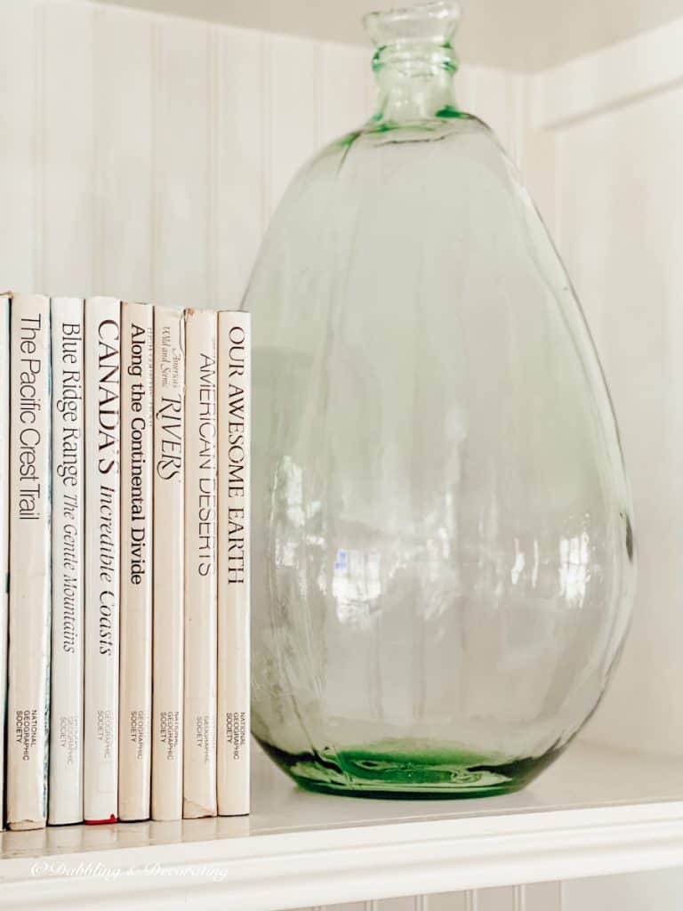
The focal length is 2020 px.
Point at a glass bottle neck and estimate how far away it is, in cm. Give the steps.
Location: (414, 84)
Edge pixels: (379, 86), (452, 82)
Apparent span = √((452 − 379)² + (86 − 82)²) = 73 px
Physical span ≈ 4.1 cm
Depth = focal length × physical span / apparent span = 2020 × 4.1 / 73 = 113.5 cm
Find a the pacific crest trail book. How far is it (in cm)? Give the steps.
Location: (28, 564)
Edge pixels: (28, 294), (28, 826)
Apparent span = 826 − 294 = 532 px
Physical span ≈ 25.9 cm
Depth = focal length × physical span / apparent span = 2020 × 25.9 / 532 = 98.3 cm
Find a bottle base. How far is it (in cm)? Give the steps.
Location: (407, 770)
Edge pixels: (268, 754), (538, 773)
Apparent span = √((538 − 268)² + (773 − 754)²) = 271 px
Physical span ≈ 14.2 cm
Depth = focal length × physical span / apparent span = 2020 × 14.2 / 271 = 105.8 cm
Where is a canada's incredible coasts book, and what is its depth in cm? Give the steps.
Location: (101, 556)
Edge pixels: (101, 822), (105, 297)
Apparent span = √((105 − 101)² + (822 − 297)²) = 525 px
Physical span ≈ 25.9 cm
Depth = focal length × physical span / apparent span = 2020 × 25.9 / 525 = 99.7 cm
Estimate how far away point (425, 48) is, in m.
1.146
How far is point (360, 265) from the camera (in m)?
1.098
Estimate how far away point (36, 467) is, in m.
0.991
